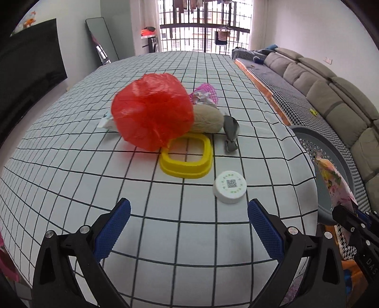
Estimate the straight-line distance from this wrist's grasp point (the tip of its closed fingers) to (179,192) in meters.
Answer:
0.04

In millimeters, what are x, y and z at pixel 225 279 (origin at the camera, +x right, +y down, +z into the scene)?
(34, 116, 101)

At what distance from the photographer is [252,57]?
202.1cm

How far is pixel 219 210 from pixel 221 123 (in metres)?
0.12

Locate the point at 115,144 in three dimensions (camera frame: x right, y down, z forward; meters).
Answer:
(-0.123, -0.023, 0.217)

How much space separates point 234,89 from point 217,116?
8.97 inches

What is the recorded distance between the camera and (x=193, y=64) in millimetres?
540

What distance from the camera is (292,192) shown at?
157mm

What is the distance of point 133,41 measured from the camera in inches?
61.43

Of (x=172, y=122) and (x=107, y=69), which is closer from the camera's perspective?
(x=172, y=122)

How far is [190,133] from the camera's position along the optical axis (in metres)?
0.20

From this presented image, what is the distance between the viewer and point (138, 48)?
1752 mm

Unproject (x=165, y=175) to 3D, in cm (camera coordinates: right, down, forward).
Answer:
(-3.1, 2.1, 18.1)

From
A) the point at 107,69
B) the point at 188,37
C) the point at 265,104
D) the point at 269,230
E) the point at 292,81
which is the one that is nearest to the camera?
the point at 269,230

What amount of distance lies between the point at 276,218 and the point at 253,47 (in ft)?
13.13

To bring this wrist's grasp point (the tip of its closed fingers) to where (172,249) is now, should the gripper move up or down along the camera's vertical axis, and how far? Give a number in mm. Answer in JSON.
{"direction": "down", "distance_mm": 56}

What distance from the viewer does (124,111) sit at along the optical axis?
14.2 centimetres

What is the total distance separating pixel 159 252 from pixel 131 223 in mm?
44

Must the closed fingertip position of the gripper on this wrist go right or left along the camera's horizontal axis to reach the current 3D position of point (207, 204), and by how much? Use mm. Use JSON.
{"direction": "right", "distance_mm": 20}

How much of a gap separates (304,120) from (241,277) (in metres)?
1.10

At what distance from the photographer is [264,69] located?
67.03 inches

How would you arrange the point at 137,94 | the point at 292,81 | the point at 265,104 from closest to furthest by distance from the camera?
the point at 137,94 → the point at 265,104 → the point at 292,81

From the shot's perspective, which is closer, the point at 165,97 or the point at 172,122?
the point at 165,97

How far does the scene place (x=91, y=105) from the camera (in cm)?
32.3

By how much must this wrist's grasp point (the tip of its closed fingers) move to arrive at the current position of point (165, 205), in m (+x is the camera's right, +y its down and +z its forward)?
(-0.026, 0.018, 0.024)

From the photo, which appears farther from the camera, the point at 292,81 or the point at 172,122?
the point at 292,81

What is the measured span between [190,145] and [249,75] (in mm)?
1838
